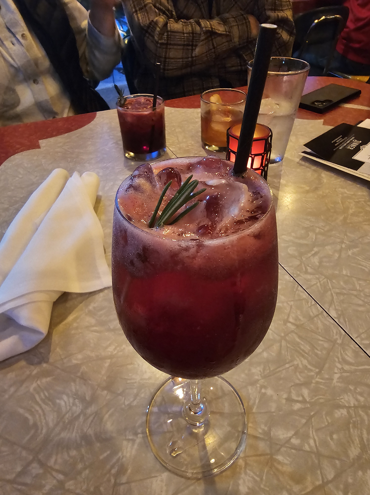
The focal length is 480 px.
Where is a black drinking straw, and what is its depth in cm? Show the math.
Location: (255, 95)
Edges: (238, 174), (269, 24)
Size in the image = √((269 - 238)² + (174 - 24)²) = 153 px
Real size ≈ 11.1 cm
Depth = focal length × real size / size in the image = 480 × 11.1 / 153 = 34.8 cm
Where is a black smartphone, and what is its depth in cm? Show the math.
Location: (327, 98)
Edges: (299, 105), (360, 89)
Size in the image = √((360 - 299)² + (105 - 89)²) = 63 px
Real size ≈ 10.7 cm
Depth = focal length × real size / size in the image = 480 × 10.7 / 63 = 81.5 cm
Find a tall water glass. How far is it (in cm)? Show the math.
Location: (281, 99)
Edges: (274, 163), (285, 57)
Size in the image = √((285 - 274)² + (163 - 57)²) = 107 px
Real size ≈ 14.9 cm
Depth = focal length × real size / size in the image = 480 × 14.9 / 107 = 66.8 cm
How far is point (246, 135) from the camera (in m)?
0.362
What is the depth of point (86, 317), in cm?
49.0
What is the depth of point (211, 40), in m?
1.017
